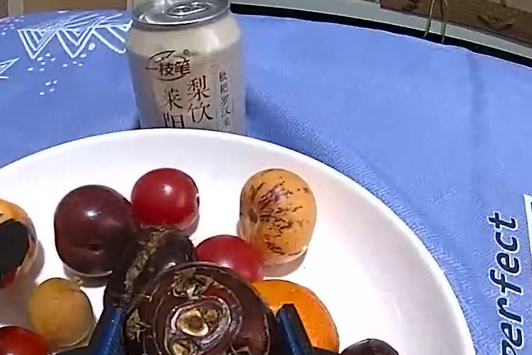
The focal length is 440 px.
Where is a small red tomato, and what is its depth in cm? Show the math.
Pixel: (164, 196)
Edge pixels: (131, 194), (199, 201)
Apparent span = sqrt((199 - 131)^2 + (201 - 194)^2) = 68 px
Physical span: about 3.1 cm
Depth = focal length * physical span / apparent span = 440 * 3.1 / 68 = 20.1 cm
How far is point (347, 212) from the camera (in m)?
0.183
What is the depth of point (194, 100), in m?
0.225
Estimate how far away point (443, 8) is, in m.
0.895
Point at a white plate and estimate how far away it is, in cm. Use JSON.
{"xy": [382, 286], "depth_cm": 16.4}
